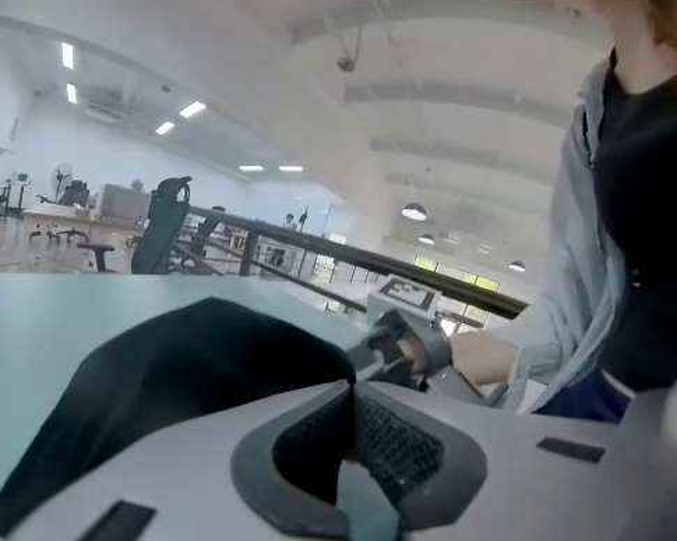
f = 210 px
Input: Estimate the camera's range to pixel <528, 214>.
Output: Somewhere near 405.9 centimeters.
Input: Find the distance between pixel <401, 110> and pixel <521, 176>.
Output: I get 276.5 centimeters.
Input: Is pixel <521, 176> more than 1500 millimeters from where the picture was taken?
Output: Yes
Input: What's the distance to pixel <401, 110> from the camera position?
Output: About 321.8 centimeters.
